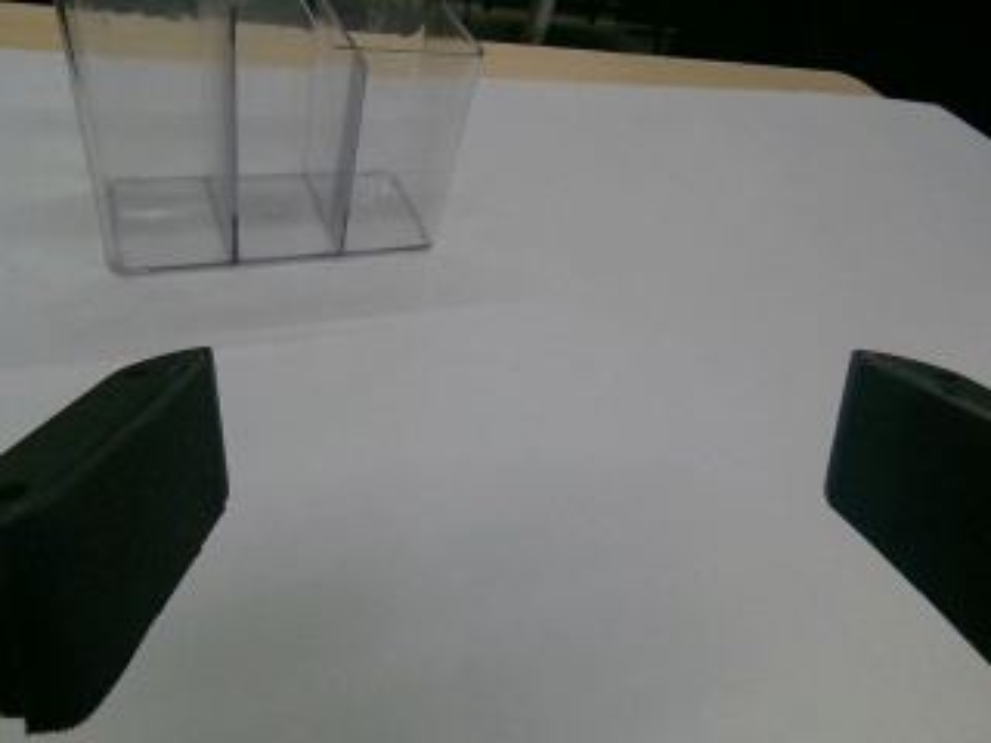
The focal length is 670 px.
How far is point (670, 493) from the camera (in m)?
0.23
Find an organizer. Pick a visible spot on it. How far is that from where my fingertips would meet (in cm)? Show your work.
Where the fingertips would meet: pixel (544, 410), depth: about 11.2 cm
Organizer: pixel (277, 109), depth: about 21.7 cm
Ahead = object depth - fingertip depth = 21.7 - 11.2 = 10.5 cm
Right of the fingertips: about -7.7 cm
Down from the fingertips: about -9.1 cm
Total distance = sqrt(ahead^2 + right^2 + down^2) = sqrt(10.5^2 + (-7.7)^2 + (-9.1)^2) = 15.9 cm
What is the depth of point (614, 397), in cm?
25.6
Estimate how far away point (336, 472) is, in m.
0.20
